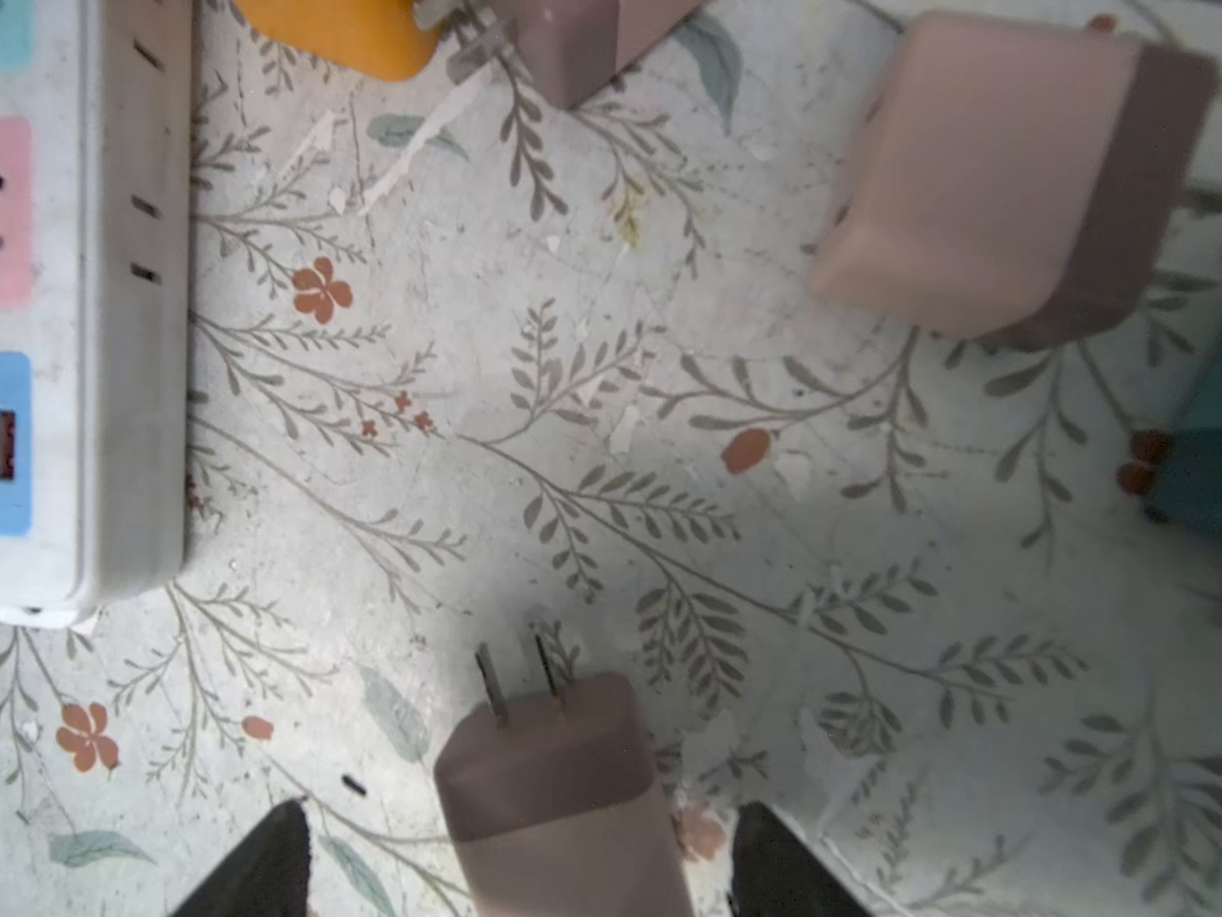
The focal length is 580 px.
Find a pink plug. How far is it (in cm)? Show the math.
Pixel: (565, 840)
Endpoints: (452, 846), (658, 778)
Apparent size = √((658 - 452)² + (846 - 778)²) = 217 px
Actual size ≈ 4.1 cm
Depth = focal length · actual size / apparent size = 580 · 4.1 / 217 = 11.0 cm
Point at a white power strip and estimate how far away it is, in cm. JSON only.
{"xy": [120, 358], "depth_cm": 12.0}
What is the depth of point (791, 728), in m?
0.13
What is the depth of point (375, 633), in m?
0.14
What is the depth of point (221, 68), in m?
0.14
